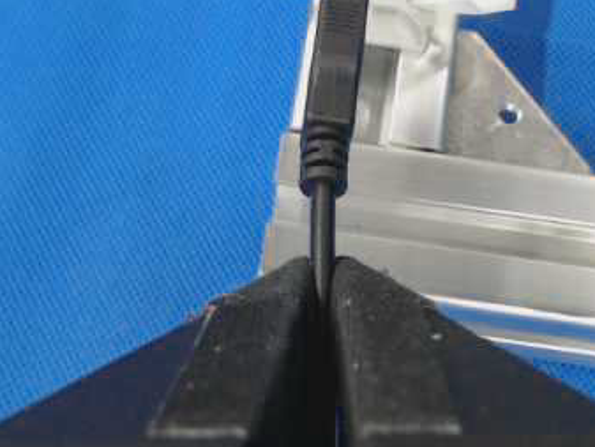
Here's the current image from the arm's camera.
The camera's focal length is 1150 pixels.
Point to a dark plug. Answer 'None' if you can't see it.
(336, 60)

